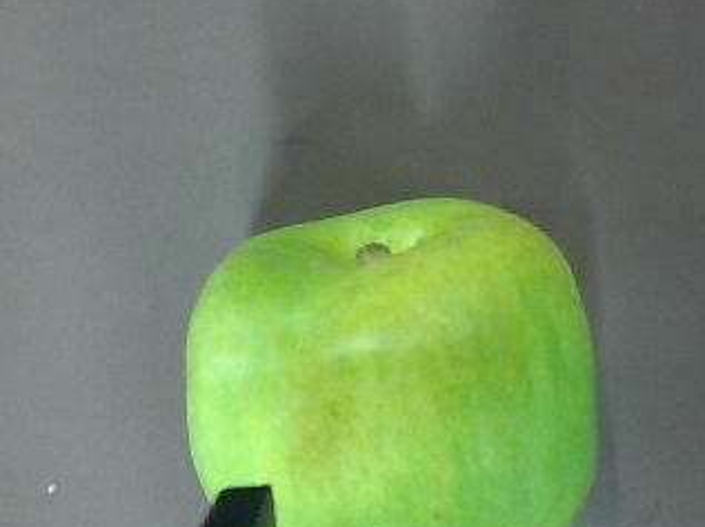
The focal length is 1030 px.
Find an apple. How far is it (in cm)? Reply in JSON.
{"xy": [352, 408], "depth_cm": 18.7}
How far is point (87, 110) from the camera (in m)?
0.234
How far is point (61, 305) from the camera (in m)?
0.241
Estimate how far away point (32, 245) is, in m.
0.239
